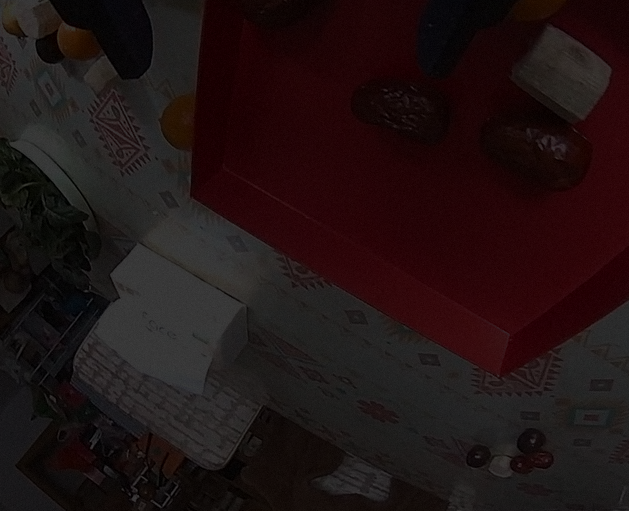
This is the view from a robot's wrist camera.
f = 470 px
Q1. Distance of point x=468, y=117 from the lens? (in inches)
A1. Around 7.7 in

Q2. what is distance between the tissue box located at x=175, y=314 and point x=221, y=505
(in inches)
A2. Around 131.4 in

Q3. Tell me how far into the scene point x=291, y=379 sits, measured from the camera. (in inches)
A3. Around 21.9 in

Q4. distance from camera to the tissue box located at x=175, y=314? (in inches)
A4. Around 17.2 in

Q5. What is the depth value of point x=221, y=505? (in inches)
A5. Around 123.9 in

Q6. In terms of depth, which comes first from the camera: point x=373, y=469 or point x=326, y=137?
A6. Point x=326, y=137

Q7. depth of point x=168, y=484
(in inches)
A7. Around 99.3 in

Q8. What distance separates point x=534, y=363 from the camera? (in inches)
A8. Around 12.3 in

